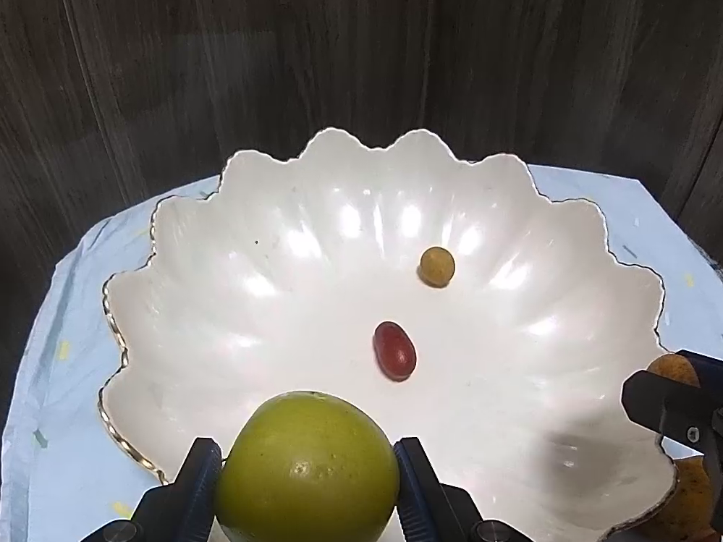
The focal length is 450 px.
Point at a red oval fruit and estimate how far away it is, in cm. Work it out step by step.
Location: (394, 350)
Endpoints: (380, 324), (407, 379)
Span in the image = sqrt((407 - 380)**2 + (379 - 324)**2) = 61 px
Physical span ~ 3.2 cm
Distance = focal length * physical span / span in the image = 450 * 3.2 / 61 = 23.6 cm
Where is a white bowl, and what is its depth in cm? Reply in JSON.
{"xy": [564, 278], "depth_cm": 23.8}
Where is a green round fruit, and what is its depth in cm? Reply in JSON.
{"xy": [307, 484], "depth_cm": 9.0}
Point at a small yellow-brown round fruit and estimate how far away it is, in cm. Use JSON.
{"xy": [436, 267], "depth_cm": 25.8}
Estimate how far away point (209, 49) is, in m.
0.337
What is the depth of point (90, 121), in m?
0.313
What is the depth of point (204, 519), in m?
0.090
